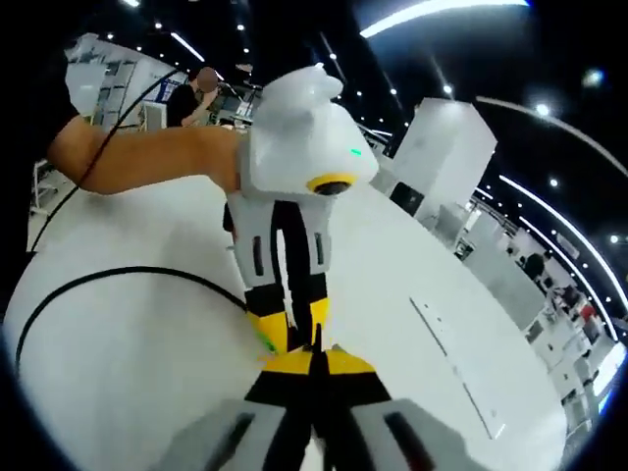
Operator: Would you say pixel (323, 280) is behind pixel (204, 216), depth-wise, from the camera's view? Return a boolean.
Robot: False
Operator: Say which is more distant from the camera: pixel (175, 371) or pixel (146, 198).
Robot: pixel (146, 198)
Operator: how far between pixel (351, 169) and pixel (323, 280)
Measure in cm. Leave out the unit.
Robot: 9.7
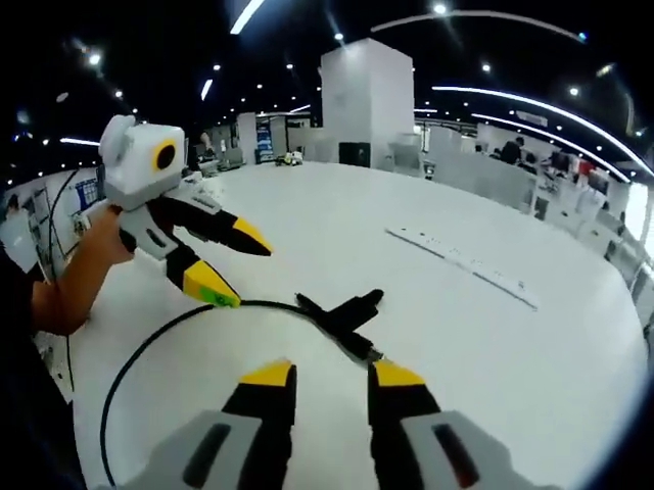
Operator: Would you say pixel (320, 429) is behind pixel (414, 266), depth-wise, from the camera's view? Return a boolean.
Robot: False
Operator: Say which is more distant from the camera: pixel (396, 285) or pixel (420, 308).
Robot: pixel (396, 285)
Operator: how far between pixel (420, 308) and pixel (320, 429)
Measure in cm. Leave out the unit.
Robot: 16.3
